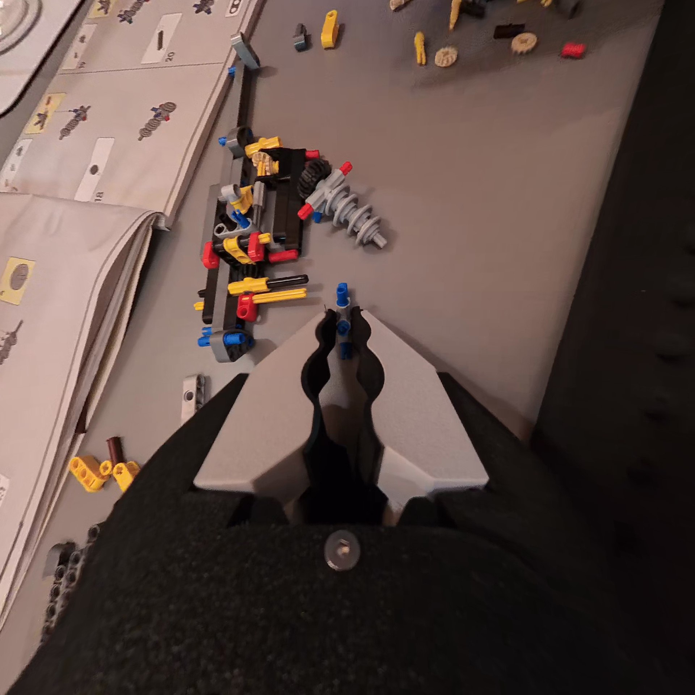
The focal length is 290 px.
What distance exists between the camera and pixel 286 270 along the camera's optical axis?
16.9 centimetres

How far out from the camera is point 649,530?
92 mm

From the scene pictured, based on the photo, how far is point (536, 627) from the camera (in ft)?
0.137

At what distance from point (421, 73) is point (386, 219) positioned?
0.104 m

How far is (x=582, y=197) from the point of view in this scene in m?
0.141

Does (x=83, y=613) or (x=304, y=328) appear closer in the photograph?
(x=83, y=613)

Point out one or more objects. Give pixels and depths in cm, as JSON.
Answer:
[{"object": "open instruction booklet", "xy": [113, 113], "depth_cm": 23.2}]

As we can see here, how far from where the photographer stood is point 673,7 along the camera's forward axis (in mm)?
141

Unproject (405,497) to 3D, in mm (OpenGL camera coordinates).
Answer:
(14, -36, -70)

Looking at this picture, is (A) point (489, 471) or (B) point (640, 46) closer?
(A) point (489, 471)

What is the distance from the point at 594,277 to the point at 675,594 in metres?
0.107

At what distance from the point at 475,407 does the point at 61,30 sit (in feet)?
1.661

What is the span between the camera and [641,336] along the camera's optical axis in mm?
105

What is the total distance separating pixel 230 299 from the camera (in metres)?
0.164

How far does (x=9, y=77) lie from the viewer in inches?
11.29

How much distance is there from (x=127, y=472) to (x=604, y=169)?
0.285 metres

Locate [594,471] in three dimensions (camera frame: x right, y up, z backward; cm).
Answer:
(8.4, -4.2, -9.9)

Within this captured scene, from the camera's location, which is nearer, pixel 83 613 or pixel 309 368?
pixel 83 613
